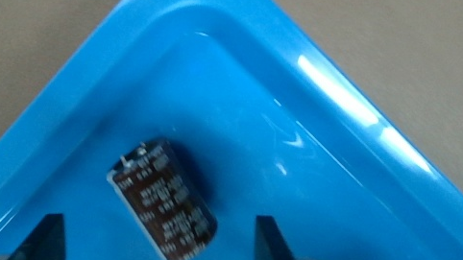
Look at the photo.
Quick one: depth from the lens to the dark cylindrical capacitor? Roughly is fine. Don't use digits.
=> six inches
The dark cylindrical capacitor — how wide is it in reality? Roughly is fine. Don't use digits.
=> one inch
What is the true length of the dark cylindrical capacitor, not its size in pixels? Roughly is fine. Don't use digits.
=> two inches
